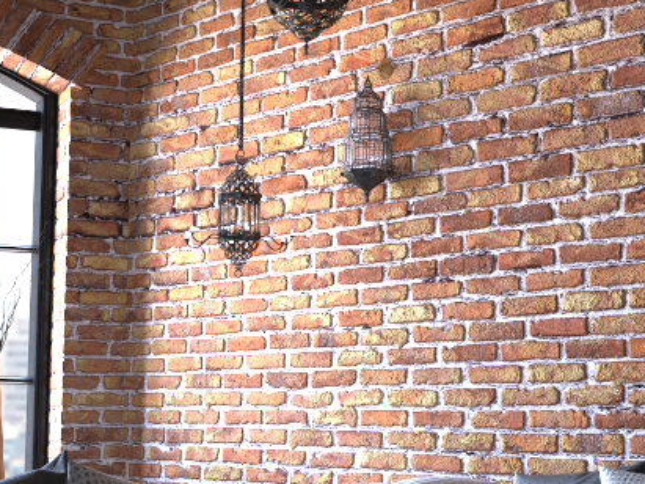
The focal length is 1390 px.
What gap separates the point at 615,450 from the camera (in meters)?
3.73

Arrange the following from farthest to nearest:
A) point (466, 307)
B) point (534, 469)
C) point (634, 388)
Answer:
point (466, 307) > point (534, 469) > point (634, 388)

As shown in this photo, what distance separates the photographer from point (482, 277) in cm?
417

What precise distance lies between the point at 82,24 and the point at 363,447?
2.18 metres

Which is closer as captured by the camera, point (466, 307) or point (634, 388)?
point (634, 388)

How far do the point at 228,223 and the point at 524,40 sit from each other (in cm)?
115

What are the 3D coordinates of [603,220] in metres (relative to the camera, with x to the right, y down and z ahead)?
(0.79, -0.06, 3.84)

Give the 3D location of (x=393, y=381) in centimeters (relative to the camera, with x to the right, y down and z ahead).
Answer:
(22, 44, 442)

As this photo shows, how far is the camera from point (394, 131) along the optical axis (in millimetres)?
4519

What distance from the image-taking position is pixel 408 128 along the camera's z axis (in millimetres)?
4473

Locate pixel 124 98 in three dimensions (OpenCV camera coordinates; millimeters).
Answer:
(-778, -570, 5677)

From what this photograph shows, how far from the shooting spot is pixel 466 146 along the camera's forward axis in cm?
426

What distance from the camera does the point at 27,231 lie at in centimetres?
4269

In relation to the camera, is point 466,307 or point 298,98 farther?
point 298,98

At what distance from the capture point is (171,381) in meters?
5.32

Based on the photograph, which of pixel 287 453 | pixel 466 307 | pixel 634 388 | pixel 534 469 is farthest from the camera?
pixel 287 453

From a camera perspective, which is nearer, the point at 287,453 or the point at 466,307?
the point at 466,307

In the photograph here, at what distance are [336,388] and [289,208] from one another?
0.67 meters

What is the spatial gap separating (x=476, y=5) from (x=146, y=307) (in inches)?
76.0

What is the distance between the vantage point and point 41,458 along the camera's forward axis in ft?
18.4

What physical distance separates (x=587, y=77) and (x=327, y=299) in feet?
4.11

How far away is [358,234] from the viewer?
4.60m

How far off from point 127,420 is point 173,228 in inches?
30.5
